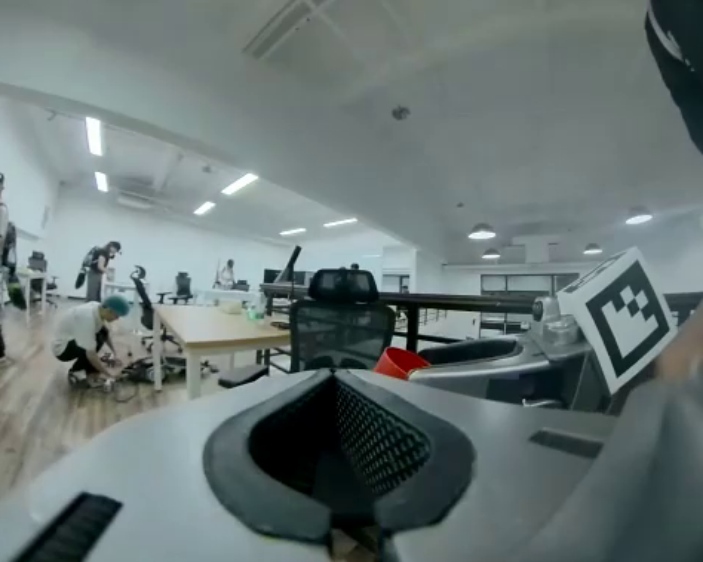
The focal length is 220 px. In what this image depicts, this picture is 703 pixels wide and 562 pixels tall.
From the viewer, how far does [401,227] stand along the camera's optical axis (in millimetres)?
4285

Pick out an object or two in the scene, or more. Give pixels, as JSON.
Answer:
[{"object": "red cup", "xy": [401, 361]}]

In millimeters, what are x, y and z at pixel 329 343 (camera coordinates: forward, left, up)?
(1010, 96, -286)

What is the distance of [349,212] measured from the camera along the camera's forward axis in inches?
124.77

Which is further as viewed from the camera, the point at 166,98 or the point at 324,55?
the point at 324,55

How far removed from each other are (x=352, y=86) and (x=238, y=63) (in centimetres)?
138.2

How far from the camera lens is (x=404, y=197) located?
161.68 inches

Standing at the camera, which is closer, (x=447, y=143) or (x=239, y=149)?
(x=239, y=149)

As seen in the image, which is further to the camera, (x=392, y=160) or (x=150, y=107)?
(x=392, y=160)

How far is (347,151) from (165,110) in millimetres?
2251

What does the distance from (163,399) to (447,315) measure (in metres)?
7.90

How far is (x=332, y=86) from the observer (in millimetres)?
2175

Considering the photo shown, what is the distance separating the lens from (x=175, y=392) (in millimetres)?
1440

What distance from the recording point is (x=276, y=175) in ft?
6.84

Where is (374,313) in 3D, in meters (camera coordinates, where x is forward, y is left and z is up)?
(1.080, -0.111, -0.158)

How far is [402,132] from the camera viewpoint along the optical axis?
2945 millimetres

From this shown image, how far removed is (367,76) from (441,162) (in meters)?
2.08

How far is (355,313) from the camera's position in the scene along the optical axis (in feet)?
3.53
